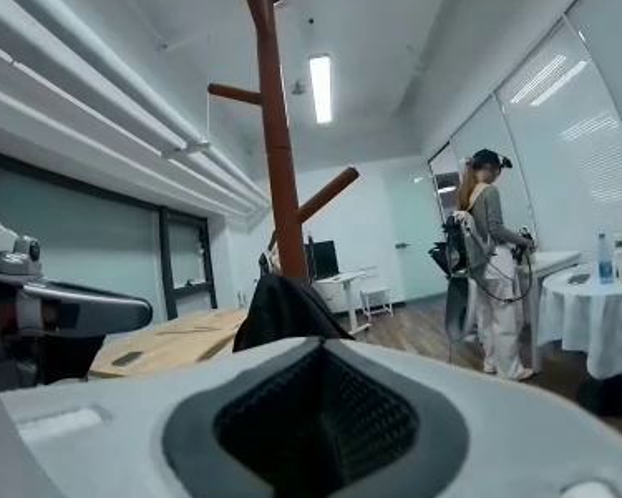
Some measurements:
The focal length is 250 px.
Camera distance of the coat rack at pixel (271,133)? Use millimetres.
299 mm
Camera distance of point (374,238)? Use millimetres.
4183 mm
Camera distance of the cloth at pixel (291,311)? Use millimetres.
208 mm
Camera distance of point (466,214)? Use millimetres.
1498 mm
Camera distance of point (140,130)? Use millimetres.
1358 mm
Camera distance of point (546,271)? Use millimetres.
1326 mm
